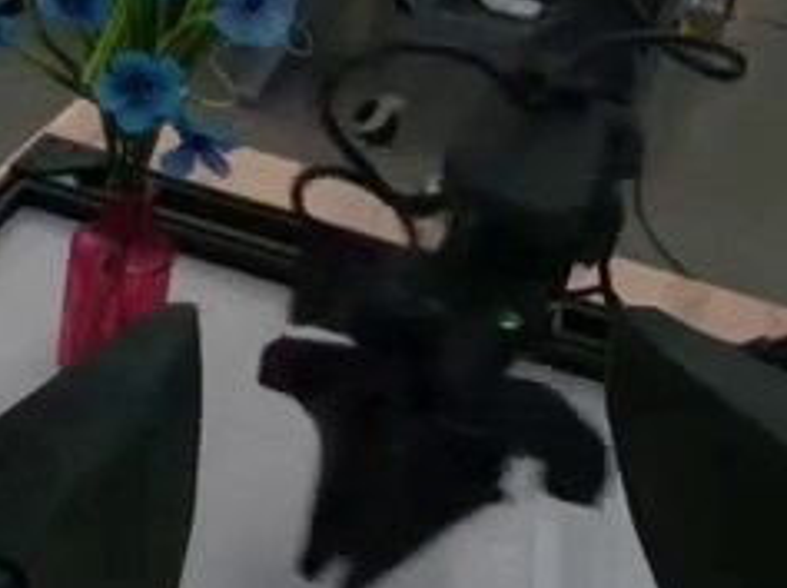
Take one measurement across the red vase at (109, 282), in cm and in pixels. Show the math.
Physical size ≈ 5.6 cm
Edges: (69, 277), (168, 291)
Size in pixels = √((168 - 69)² + (291 - 277)²) = 100 px
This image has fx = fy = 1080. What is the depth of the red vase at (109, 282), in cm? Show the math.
Distance = focal length × physical size / size in pixels = 1080 × 5.6 / 100 = 60.5 cm
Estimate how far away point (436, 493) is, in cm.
45.4
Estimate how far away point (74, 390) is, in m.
0.084
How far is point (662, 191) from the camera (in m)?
2.973
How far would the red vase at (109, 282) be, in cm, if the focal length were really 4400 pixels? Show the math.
Distance = focal length × physical size / size in pixels = 4400 × 5.6 / 100 = 246.4 cm
